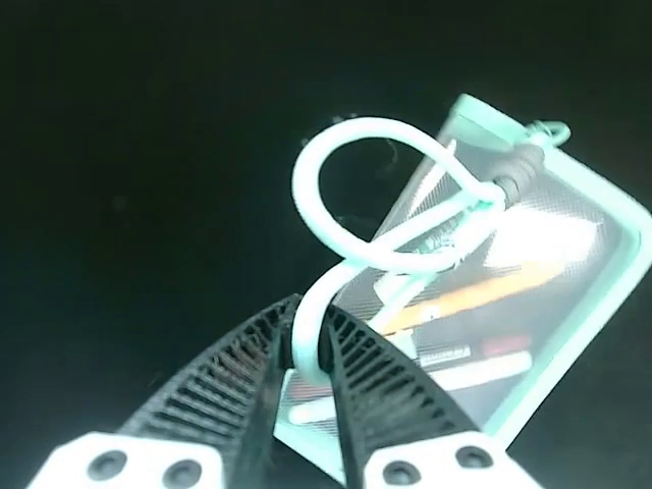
Operator: For the log: distance between the spot at pixel (456, 50) and the spot at pixel (356, 464)?
a. 306 millimetres b. 143 millimetres
Robot: a.
Operator: What's the depth of the spot at pixel (204, 307) in this frame?
a. 698 millimetres b. 329 millimetres
Robot: b.
Operator: Depth reading at the spot at pixel (227, 237)?
a. 333 millimetres b. 219 millimetres c. 143 millimetres d. 508 millimetres
Robot: a.
Operator: I'd like the distance from the camera to the spot at pixel (456, 50).
a. 172 millimetres b. 593 millimetres c. 1101 millimetres d. 319 millimetres
Robot: d.
Operator: Range to the spot at pixel (19, 417)?
a. 651 millimetres b. 344 millimetres
Robot: b.
Operator: Please verify whether the lens is less than 150 millimetres from the spot at pixel (500, 257).
a. Yes b. No
Robot: b.
Operator: Depth reading at the spot at pixel (18, 356)?
a. 842 millimetres b. 1303 millimetres c. 352 millimetres d. 545 millimetres
Robot: c.
Operator: What distance separates the spot at pixel (356, 464) from the camera?
a. 79 millimetres b. 132 millimetres
Robot: a.
